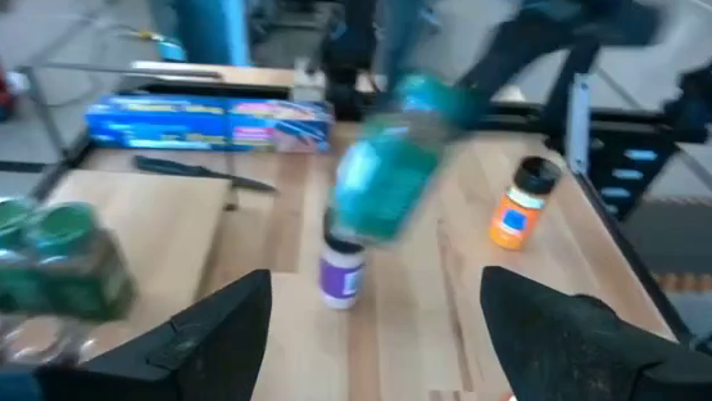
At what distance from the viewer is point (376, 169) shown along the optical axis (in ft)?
0.780

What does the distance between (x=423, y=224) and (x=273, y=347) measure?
0.254 m

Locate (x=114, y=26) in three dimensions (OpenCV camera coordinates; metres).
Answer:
(-1.861, -1.342, 3.146)

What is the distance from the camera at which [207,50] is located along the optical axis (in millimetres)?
2611

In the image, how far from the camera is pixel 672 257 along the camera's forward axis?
5.250 feet

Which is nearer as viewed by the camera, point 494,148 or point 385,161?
point 385,161

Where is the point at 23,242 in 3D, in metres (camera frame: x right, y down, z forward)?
(-0.243, 0.030, 0.289)

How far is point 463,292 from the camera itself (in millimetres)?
471

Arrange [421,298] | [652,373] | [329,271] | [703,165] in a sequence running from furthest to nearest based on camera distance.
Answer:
[703,165], [421,298], [329,271], [652,373]

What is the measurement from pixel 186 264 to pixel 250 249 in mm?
93

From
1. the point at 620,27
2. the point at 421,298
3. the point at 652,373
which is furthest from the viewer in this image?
the point at 421,298

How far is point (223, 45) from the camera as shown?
101.61 inches

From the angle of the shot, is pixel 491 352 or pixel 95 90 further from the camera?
pixel 95 90

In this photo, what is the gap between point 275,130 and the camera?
2.024 feet

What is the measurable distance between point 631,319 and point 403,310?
256 mm

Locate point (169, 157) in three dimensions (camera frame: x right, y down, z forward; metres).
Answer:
(-0.277, -0.064, 0.608)

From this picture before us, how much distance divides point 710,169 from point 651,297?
2.414 m

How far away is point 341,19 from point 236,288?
0.573m

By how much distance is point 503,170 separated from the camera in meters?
0.661

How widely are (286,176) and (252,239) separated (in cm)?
13.2

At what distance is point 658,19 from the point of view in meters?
0.209

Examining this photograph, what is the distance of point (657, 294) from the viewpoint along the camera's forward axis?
0.491 meters

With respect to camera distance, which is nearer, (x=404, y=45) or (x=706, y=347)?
(x=404, y=45)
